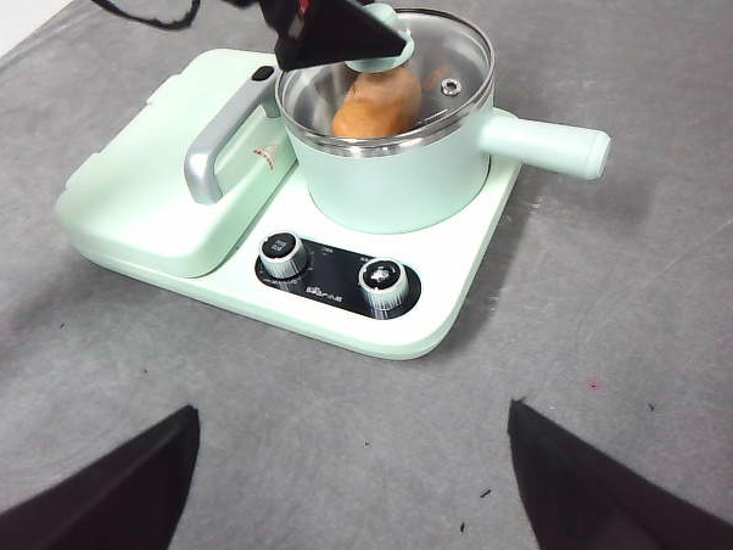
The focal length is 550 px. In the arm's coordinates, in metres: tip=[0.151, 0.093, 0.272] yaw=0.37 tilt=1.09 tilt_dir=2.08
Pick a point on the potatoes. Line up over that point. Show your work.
Potatoes: pixel (376, 102)
Where the gripper would land: below the picture
Gap right in the picture ≈ -0.010 m
Gap up in the picture ≈ 0.295 m
Picture right, in the arm's axes = (cos(yaw), sin(yaw)) = (cos(0.37), sin(0.37)) = (0.932, 0.362)
Picture up, in the arm's axes = (-sin(yaw), cos(yaw)) = (-0.362, 0.932)
Move = gap right × picture right + gap up × picture up = -0.010 × (0.932, 0.362) + 0.295 × (-0.362, 0.932) = (-0.116, 0.271) m
New position = tip + move = (0.151, 0.093) + (-0.116, 0.271) = (0.035, 0.364) m
Length of the move = √((-0.116)² + 0.271²) = 0.295 m
Lined up already (within 0.02 m)? 0.295 ≥ 0.02, so no
